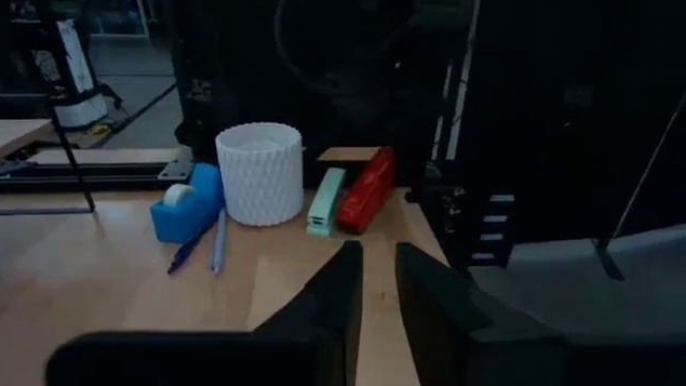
the surface at (502, 254) depth from viewpoint: 28.1 inches
the surface at (227, 140) camera distance: 20.3 inches
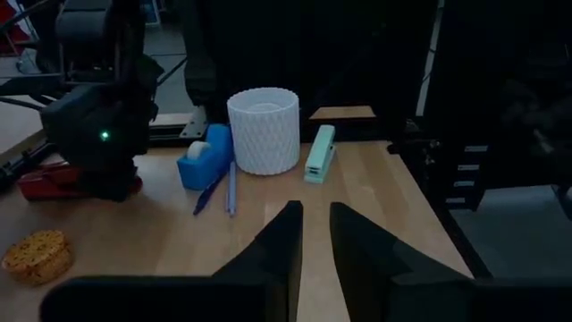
the surface at (290, 107) depth from viewpoint: 18.1 inches
the surface at (306, 155) camera distance: 22.4 inches
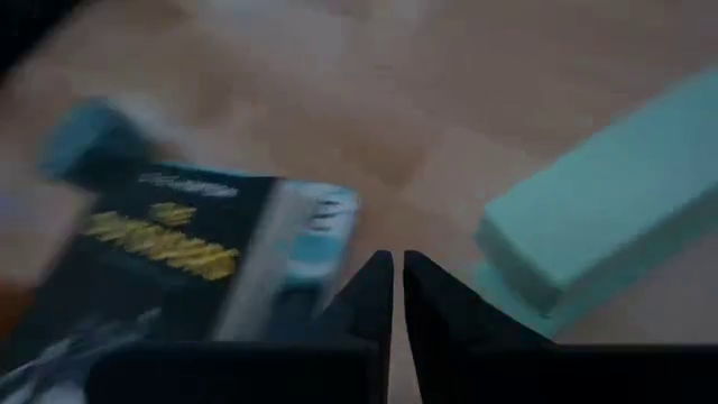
the surface at (242, 238) depth from viewpoint: 5.6 inches
the surface at (356, 200) camera distance: 6.2 inches
